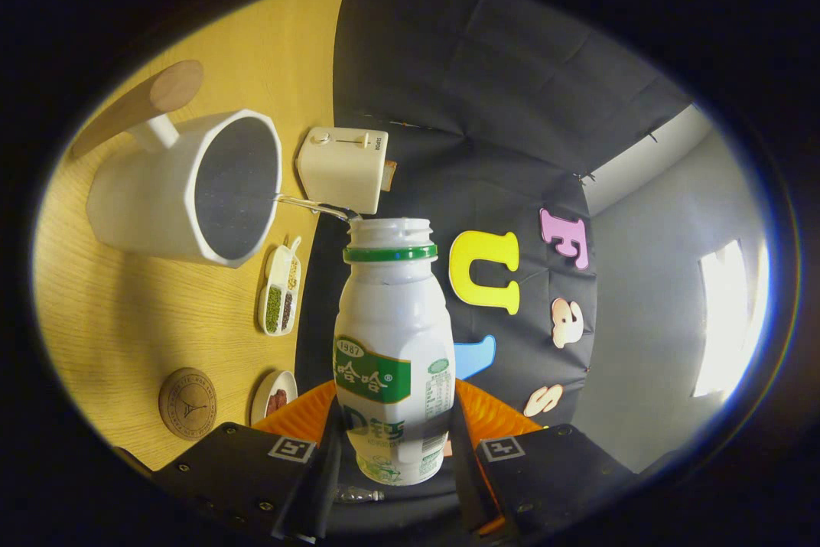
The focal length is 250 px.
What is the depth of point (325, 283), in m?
0.813
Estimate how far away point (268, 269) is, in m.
0.392
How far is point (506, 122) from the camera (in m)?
0.854
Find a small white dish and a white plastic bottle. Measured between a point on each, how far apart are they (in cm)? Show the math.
Small white dish: at (281, 379), depth ~ 43.8 cm
White plastic bottle: at (392, 331), depth ~ 8.7 cm
Offset in the image plane ~ 32.5 cm
Depth offset = 43.8 - 8.7 = 35.1 cm
Straight-line distance = sqrt(offset in the image plane**2 + depth offset**2) = sqrt(32.5**2 + 35.1**2) = 47.8 cm
